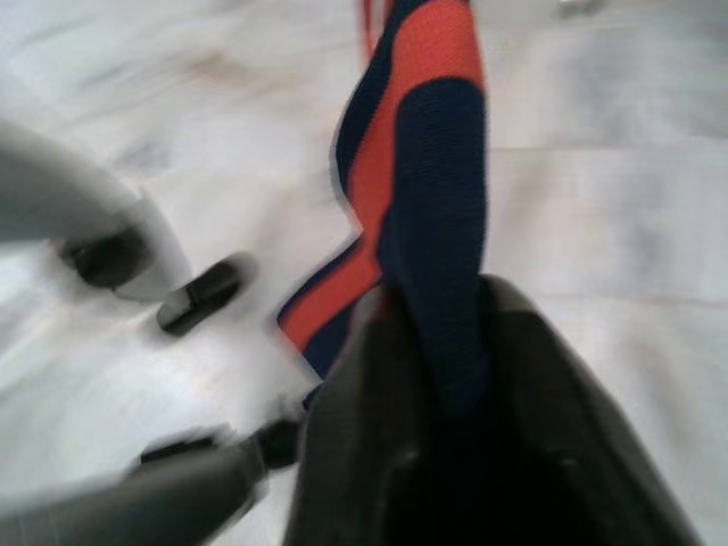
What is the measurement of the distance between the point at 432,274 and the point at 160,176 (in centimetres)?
87.2

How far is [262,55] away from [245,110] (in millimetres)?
119

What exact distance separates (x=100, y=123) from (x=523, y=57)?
0.81m

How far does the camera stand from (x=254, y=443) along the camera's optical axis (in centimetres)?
46.4

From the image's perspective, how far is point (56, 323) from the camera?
769 millimetres

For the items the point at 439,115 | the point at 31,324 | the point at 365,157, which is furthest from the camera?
the point at 31,324

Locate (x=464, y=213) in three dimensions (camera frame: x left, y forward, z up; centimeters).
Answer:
(-1.4, 6.7, 0.8)

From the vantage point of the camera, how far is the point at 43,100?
0.87 metres

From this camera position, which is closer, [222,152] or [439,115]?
[439,115]

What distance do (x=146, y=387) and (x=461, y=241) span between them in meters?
0.78

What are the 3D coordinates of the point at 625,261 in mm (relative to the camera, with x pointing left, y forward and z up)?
(-454, 804, 12)

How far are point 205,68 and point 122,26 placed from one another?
197 millimetres

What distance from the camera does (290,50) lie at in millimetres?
875

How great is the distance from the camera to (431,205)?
0.221ft

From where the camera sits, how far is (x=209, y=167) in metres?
0.83

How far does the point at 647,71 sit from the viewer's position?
86.6 cm

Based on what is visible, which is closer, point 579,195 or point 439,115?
point 439,115

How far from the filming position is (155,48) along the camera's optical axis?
2.904ft

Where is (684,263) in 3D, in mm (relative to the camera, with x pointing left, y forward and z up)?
(-558, 805, 8)

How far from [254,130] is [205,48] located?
0.20m

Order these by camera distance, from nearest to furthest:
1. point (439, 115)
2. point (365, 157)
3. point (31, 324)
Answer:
point (439, 115)
point (365, 157)
point (31, 324)

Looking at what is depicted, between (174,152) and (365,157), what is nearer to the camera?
(365,157)

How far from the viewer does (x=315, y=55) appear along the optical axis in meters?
0.87
